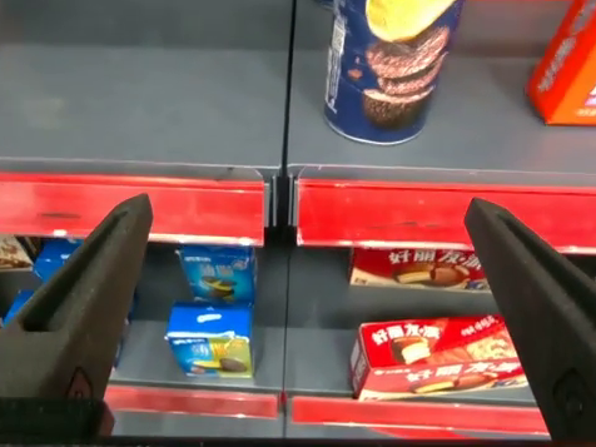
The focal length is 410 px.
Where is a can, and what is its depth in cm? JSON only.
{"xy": [393, 29], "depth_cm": 19.9}
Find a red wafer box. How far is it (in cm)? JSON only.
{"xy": [422, 357], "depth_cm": 46.8}
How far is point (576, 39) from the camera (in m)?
0.233
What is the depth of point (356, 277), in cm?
63.0
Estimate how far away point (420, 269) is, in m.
0.603
